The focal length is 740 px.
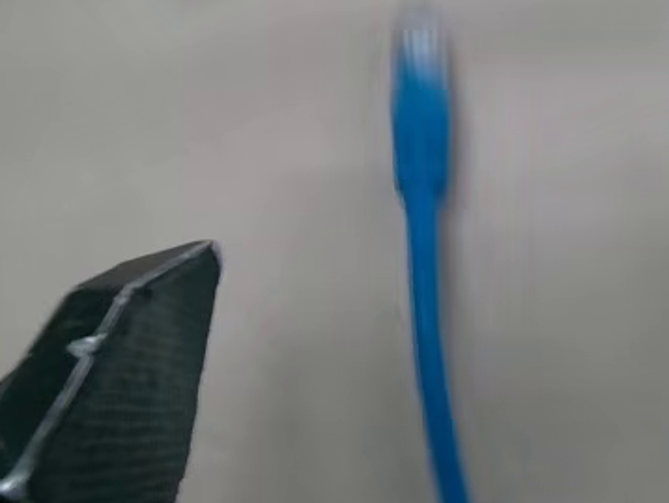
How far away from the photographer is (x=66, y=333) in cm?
7.2

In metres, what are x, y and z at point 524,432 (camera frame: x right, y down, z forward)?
(0.033, 0.031, 0.128)

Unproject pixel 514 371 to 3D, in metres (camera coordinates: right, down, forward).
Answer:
(0.033, 0.022, 0.133)

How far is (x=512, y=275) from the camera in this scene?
0.142m

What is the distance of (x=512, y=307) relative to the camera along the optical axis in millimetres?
139

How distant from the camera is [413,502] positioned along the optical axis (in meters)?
0.122

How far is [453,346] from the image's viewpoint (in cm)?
13.6

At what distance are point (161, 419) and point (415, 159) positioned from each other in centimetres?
7.8

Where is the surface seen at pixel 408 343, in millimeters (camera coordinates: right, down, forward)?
(14, 17, 136)

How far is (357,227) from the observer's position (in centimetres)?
14.7

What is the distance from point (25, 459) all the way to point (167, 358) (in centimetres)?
2.4

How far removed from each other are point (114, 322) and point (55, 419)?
0.011 metres

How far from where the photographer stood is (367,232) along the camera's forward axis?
0.481ft

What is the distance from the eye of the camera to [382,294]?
0.460 feet

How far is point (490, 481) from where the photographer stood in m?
0.124

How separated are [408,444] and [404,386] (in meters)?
0.010
